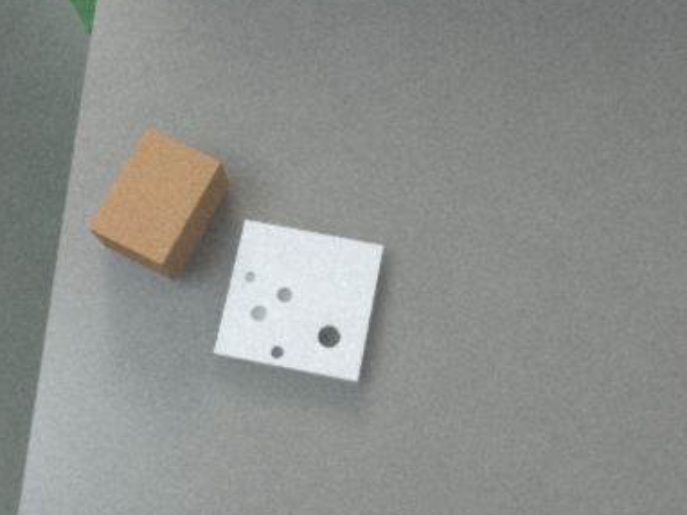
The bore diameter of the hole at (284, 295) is 0.6 inches.
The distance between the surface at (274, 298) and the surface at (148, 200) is 5.9 inches.
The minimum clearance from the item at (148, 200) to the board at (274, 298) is 1.4 inches.
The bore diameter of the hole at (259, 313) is 0.6 inches.
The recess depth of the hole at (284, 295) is 0.3 inches.
